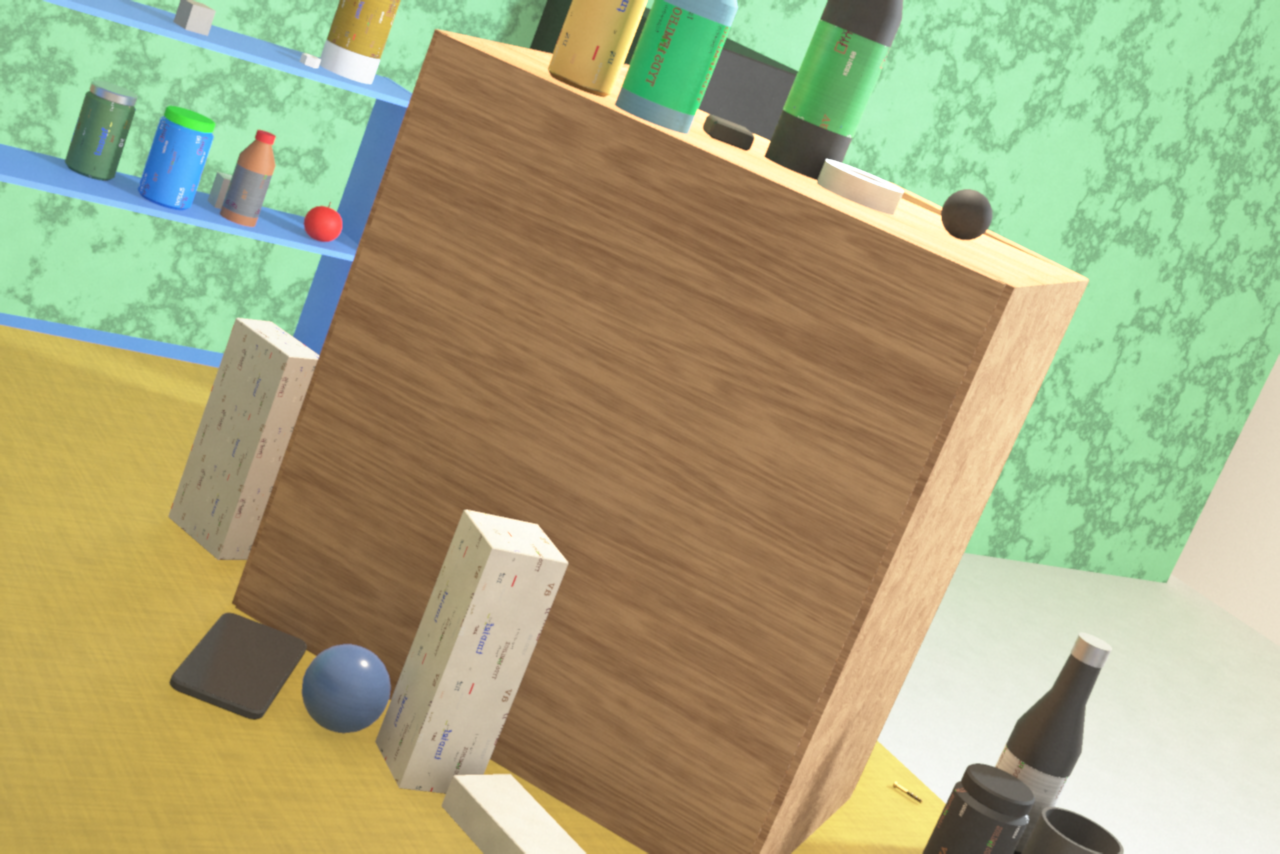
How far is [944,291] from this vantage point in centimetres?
129.2

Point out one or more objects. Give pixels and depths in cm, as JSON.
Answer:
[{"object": "plug", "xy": [728, 132], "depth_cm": 145.8}, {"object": "jar", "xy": [982, 814], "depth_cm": 150.9}]

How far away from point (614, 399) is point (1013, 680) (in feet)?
12.071

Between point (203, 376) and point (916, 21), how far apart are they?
3.212 meters

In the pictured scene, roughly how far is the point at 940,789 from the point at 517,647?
2.776 m

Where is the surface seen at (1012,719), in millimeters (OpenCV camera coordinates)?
(917, 720, 4577)

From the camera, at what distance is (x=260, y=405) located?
5.260 ft

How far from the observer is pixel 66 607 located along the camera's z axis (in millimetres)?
1439

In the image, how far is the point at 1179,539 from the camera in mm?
6529

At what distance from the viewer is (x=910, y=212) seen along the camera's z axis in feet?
4.957

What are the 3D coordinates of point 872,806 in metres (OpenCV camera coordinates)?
(0.209, 0.341, 1.670)

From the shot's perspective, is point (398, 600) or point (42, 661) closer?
point (42, 661)

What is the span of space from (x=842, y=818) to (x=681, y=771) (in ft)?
0.894

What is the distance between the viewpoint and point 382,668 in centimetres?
140.7

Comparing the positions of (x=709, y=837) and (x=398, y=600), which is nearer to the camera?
(x=709, y=837)

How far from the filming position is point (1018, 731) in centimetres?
158.8

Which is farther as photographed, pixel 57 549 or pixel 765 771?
pixel 57 549

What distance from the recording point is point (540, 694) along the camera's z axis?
4.746ft
